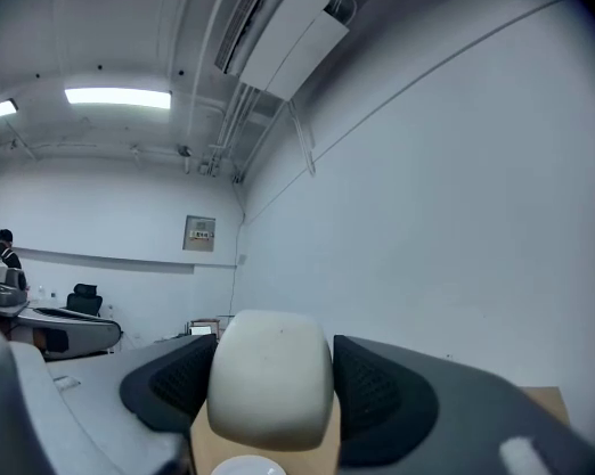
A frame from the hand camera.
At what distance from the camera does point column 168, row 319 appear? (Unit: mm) ~1702 mm
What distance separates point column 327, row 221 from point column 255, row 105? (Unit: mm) ~1590 mm
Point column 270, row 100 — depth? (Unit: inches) ~65.0 in
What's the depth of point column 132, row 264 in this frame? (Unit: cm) ~160.0 cm
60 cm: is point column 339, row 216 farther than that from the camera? Yes
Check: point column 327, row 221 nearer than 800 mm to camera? No
